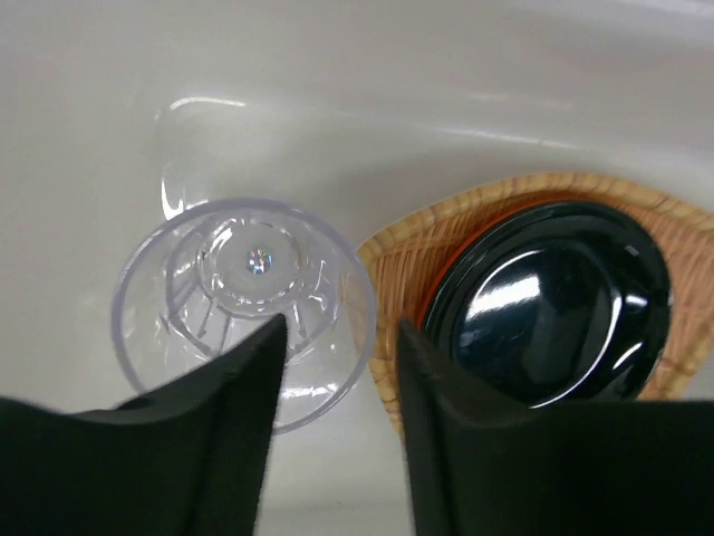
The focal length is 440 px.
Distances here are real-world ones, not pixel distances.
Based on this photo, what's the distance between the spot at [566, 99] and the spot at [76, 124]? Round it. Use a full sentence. The distance of the spot at [566, 99] from the spot at [76, 124] is about 0.24 metres.
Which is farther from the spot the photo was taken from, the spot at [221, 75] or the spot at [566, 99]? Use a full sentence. Between the spot at [221, 75] and the spot at [566, 99], the greater distance from the camera belongs to the spot at [566, 99].
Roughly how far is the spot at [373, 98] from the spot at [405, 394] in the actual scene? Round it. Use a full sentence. The 3D distance between the spot at [373, 98] and the spot at [405, 394] comes to 0.14 metres.
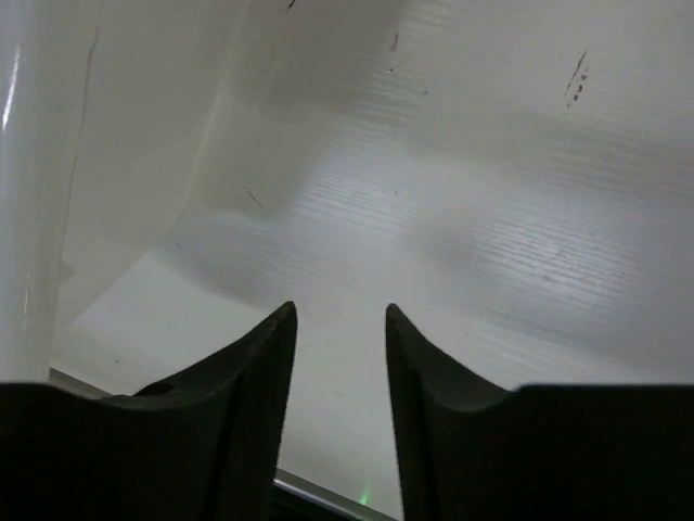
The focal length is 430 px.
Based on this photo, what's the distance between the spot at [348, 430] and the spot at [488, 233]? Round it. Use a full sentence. The distance of the spot at [348, 430] from the spot at [488, 233] is about 0.18 metres.
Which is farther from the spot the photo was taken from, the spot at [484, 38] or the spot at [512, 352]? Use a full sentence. Between the spot at [484, 38] and the spot at [512, 352], the greater distance from the camera belongs to the spot at [512, 352].
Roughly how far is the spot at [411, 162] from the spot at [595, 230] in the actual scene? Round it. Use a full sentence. The 3D distance between the spot at [411, 162] and the spot at [595, 230] comes to 0.09 metres.
